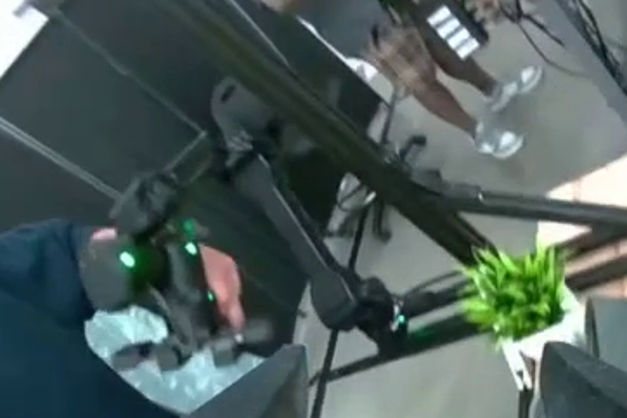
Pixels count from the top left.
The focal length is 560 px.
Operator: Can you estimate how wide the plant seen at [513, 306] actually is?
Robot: About 104 mm.
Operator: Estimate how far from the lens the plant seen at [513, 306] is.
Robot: About 584 mm.
